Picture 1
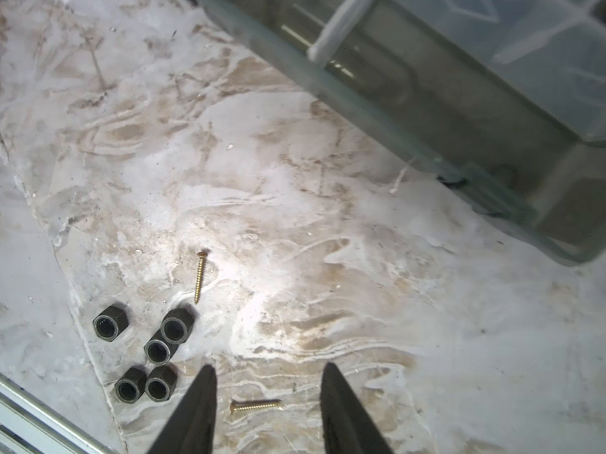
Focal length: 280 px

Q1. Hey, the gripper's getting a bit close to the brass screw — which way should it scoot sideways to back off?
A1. right

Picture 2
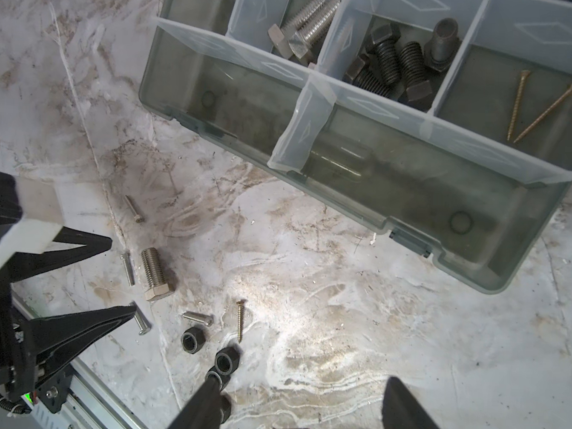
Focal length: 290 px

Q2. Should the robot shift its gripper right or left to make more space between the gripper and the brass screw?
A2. left

